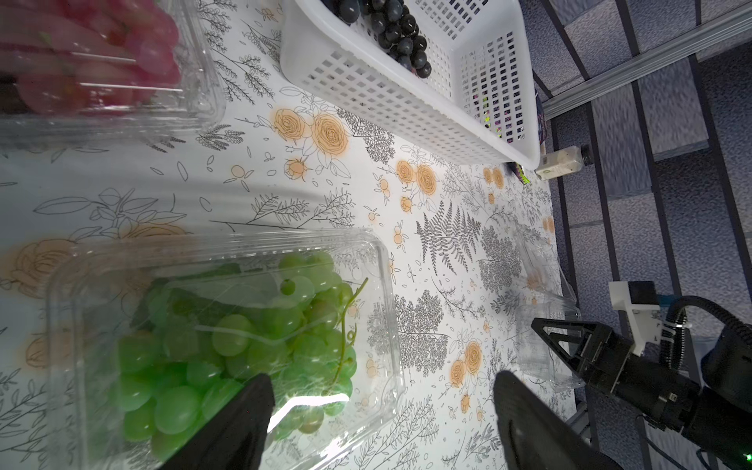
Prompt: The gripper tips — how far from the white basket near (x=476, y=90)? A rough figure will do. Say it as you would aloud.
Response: forty-three centimetres

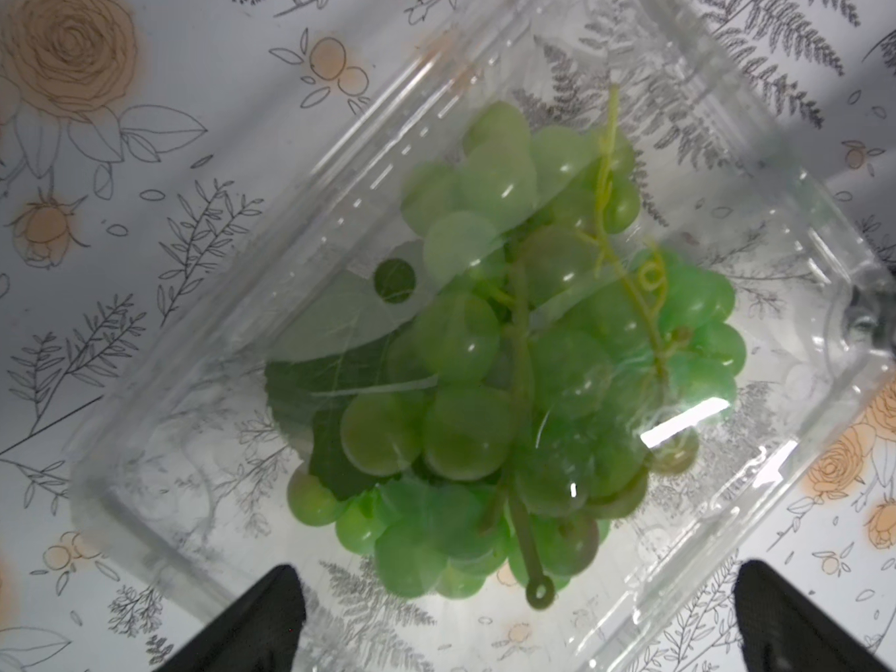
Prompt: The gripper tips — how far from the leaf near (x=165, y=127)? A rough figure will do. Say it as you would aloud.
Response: seventeen centimetres

